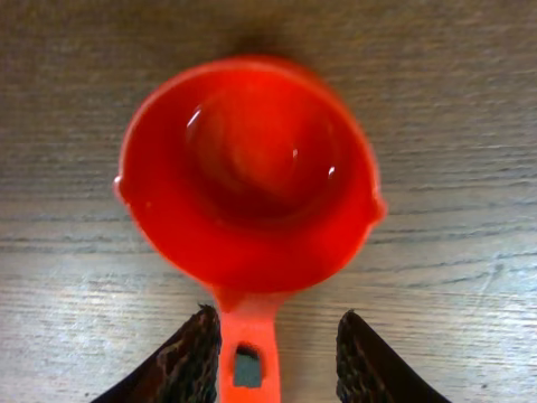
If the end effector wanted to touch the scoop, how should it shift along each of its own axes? left: 1.0cm, up: 3.1cm and forward: 2.9cm
